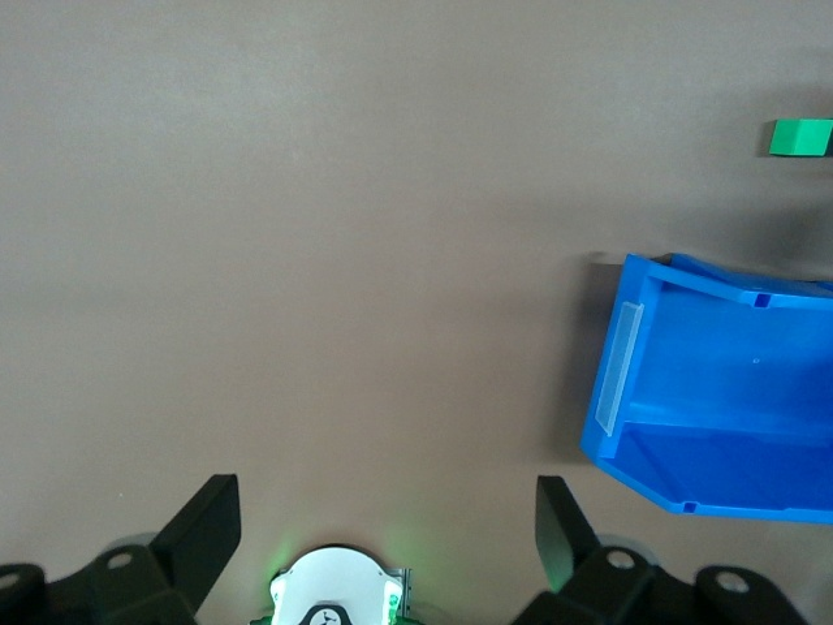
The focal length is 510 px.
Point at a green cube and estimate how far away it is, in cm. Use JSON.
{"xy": [801, 137], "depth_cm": 49.3}
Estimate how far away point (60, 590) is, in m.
0.104
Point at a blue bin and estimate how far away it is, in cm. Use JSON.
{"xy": [621, 378], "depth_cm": 54.4}
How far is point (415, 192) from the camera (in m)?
0.542
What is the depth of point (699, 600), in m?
0.097
